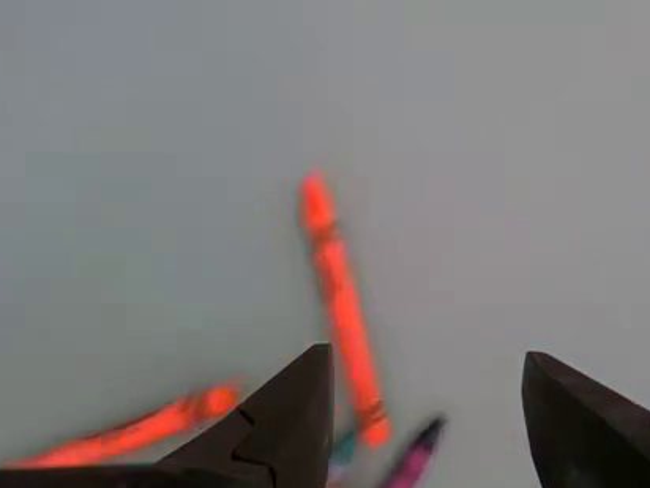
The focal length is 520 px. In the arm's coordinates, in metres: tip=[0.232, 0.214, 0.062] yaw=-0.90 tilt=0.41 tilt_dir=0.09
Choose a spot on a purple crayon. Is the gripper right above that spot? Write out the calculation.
Purple crayon: pixel (403, 474)
Going straight down, the gripper lands at: (373, 339)
Error right in the picture: about 0.009 m
Error up in the picture: about -0.044 m
Picture right, in the arm's axes = (cos(yaw), sin(yaw)) = (cos(-0.90), sin(-0.90)) = (0.622, -0.783)
Picture up, in the arm's axes = (-sin(yaw), cos(yaw)) = (0.783, 0.622)
Move = error right * picture right + error up * picture up = 0.009 * (0.622, -0.783) + (-0.044) * (0.783, 0.622) = (-0.029, -0.034) m
Goal = tip + move = (0.232, 0.214) + (-0.029, -0.034) = (0.203, 0.180) m
Distance to move = sqrt((-0.029)^2 + (-0.034)^2) = 0.045 m
Lined up (within 0.02 m)? 0.045 >= 0.02, so no
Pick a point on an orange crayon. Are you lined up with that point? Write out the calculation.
Orange crayon: pixel (339, 308)
Going straight down, the gripper lands at: (373, 339)
Error right in the picture: about -0.012 m
Error up in the picture: about 0.011 m
Picture right, in the arm's axes = (cos(yaw), sin(yaw)) = (cos(-0.90), sin(-0.90)) = (0.622, -0.783)
Picture up, in the arm's axes = (-sin(yaw), cos(yaw)) = (0.783, 0.622)
Move = error right * picture right + error up * picture up = -0.012 * (0.622, -0.783) + 0.011 * (0.783, 0.622) = (0.001, 0.016) m
Goal = tip + move = (0.232, 0.214) + (0.001, 0.016) = (0.233, 0.230) m
Distance to move = sqrt(0.001^2 + 0.016^2) = 0.016 m
Lined up (within 0.02 m)? 0.016 < 0.02, so yes
